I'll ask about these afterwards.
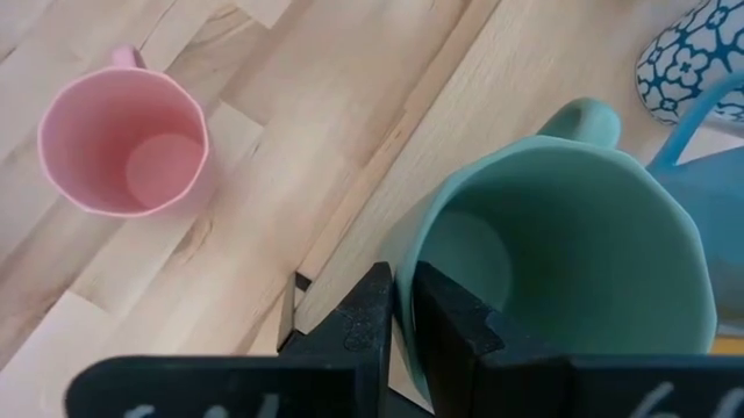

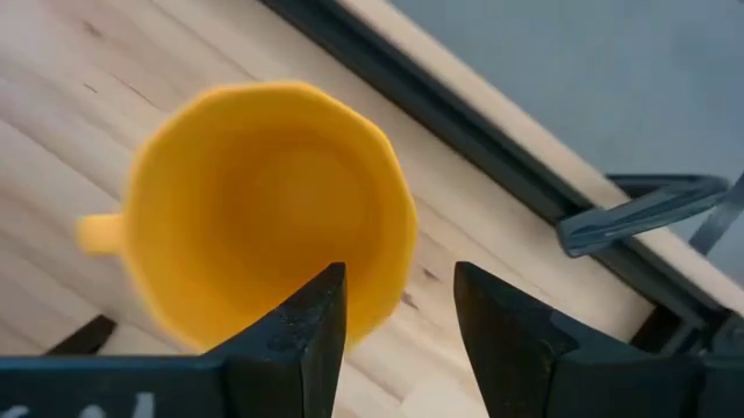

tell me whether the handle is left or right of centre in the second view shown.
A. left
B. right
A
